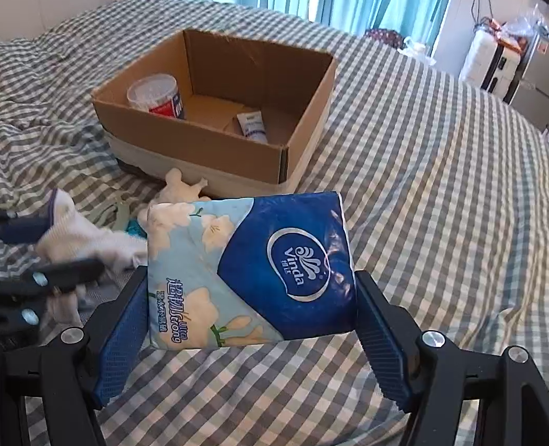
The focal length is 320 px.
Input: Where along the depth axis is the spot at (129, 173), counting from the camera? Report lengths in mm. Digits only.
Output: 369
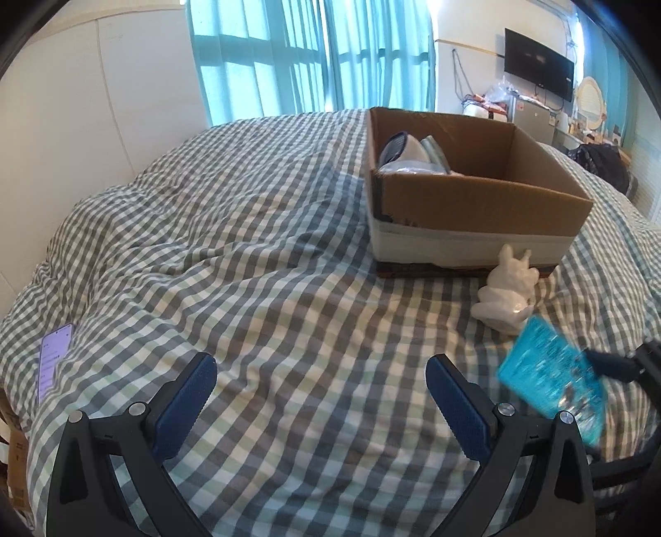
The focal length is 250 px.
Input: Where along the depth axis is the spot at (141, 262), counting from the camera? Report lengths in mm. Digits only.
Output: 252
